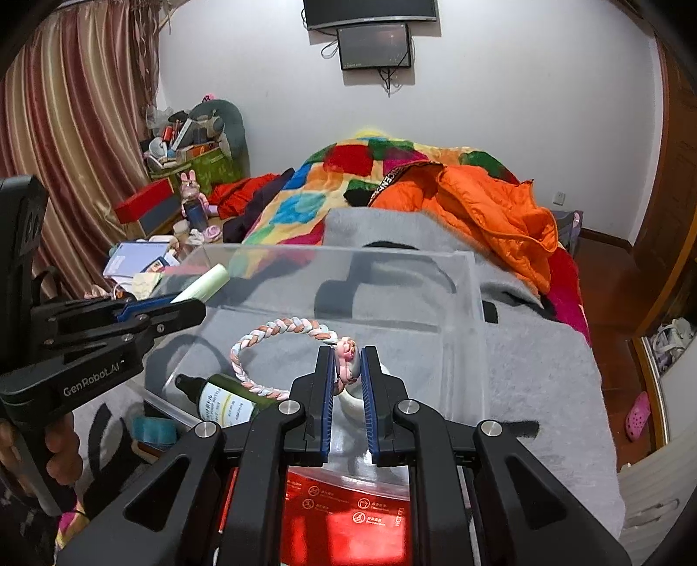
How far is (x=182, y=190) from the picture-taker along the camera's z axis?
100.8cm

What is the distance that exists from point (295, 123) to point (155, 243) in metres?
1.22

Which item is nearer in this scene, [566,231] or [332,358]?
[332,358]

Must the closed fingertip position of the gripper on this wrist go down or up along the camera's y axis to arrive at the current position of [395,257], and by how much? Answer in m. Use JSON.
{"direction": "up", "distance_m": 0.060}

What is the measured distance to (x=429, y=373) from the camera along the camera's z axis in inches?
7.69

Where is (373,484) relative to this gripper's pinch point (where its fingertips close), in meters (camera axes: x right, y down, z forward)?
(0.010, 0.038, -0.046)

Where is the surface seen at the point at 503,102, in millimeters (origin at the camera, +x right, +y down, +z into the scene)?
(927, -1082, 1065)

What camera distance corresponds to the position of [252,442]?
0.198 ft

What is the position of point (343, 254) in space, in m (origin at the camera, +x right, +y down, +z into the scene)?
(0.000, -0.027, 0.209)

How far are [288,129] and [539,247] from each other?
5.577ft

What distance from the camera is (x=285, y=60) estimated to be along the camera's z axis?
3.931 feet

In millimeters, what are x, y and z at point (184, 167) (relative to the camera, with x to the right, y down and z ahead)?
(-993, -760, 1343)

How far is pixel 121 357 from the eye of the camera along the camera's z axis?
0.09 m

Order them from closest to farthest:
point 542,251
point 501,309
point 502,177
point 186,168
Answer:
point 501,309 < point 542,251 < point 502,177 < point 186,168

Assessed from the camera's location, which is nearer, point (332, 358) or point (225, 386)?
point (332, 358)

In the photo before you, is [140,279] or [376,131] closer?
[140,279]

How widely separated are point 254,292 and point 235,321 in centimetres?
3.7

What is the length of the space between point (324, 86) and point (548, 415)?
1783 millimetres

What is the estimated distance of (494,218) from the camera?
37.2cm

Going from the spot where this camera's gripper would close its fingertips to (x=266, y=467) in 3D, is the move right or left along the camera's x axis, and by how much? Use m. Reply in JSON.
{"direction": "left", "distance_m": 0.019}

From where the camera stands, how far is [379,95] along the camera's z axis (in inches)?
50.28

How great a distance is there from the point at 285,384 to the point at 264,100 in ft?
6.09

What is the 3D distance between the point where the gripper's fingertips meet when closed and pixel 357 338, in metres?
0.10

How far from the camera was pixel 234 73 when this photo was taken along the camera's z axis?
127.7 centimetres

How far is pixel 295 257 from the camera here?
0.734 ft

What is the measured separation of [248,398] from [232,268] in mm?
147

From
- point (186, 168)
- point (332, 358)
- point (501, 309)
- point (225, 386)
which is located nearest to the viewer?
point (332, 358)
